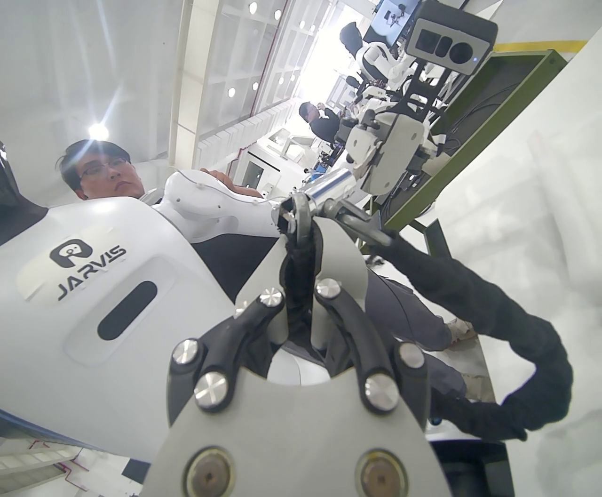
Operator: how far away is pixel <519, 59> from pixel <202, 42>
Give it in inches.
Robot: Approximately 181.8 in
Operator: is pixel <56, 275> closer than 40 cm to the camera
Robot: Yep
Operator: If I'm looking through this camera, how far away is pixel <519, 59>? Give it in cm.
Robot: Approximately 54.4 cm
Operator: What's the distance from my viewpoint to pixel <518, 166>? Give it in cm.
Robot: Approximately 36.2 cm
